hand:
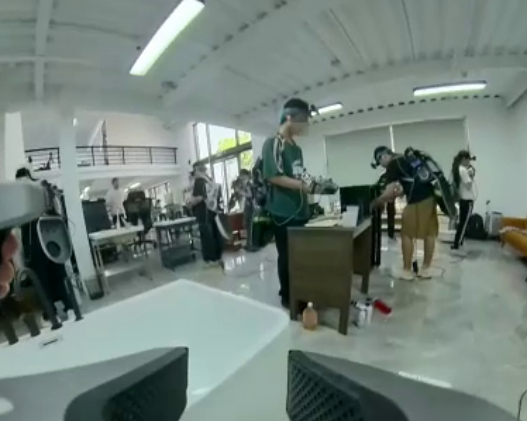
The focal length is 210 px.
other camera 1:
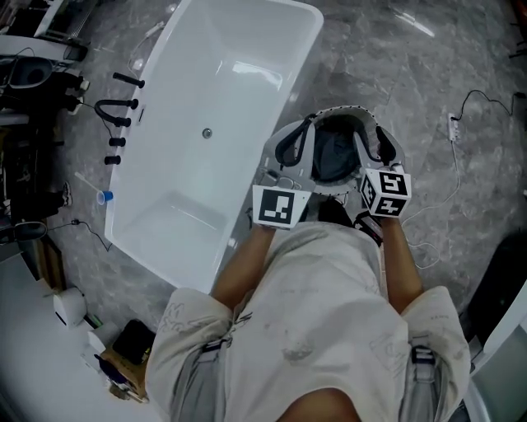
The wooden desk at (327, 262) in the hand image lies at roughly 4 feet from the camera.
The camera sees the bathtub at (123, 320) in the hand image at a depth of 2 feet.
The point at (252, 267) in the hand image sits 10 feet from the camera.
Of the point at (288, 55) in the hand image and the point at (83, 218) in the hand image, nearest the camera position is the point at (83, 218) in the hand image.
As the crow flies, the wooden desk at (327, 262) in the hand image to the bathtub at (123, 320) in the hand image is 4 feet.
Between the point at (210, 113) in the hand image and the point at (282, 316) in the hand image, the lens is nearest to the point at (282, 316) in the hand image.
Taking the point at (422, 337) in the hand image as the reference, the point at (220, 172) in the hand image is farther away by 13 feet.
